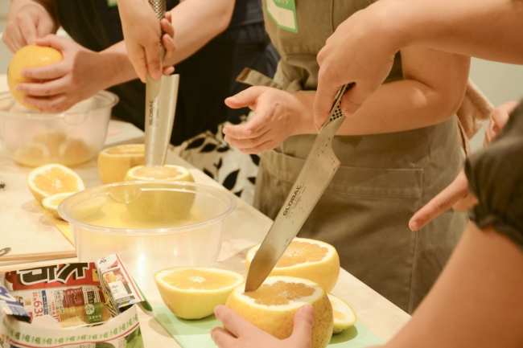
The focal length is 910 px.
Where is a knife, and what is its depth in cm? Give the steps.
Position in the image: (300, 198)
Opposite edges: (249, 291), (353, 83)
Size in pixels = sqrt((353 - 249)^2 + (291 - 83)^2) = 233 px
True size: about 23.7 cm
Depth = focal length * true size / size in pixels = 910 * 23.7 / 233 = 92.6 cm
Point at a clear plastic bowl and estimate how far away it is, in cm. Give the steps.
Position in the image: (148, 225)
Opposite edges: (69, 225), (224, 227)
Size in pixels = sqrt((224 - 69)^2 + (227 - 225)^2) = 155 px
True size: about 18.5 cm
Depth = focal length * true size / size in pixels = 910 * 18.5 / 155 = 108.6 cm
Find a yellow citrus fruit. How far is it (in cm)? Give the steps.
Position in the image: (306, 262)
Opposite edges: (247, 253), (339, 267)
Size in pixels = sqrt((339 - 247)^2 + (267 - 253)^2) = 93 px
True size: about 10.2 cm
Depth = focal length * true size / size in pixels = 910 * 10.2 / 93 = 99.8 cm
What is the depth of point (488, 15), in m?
0.920
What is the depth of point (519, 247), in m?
0.606
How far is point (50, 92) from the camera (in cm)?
140.4
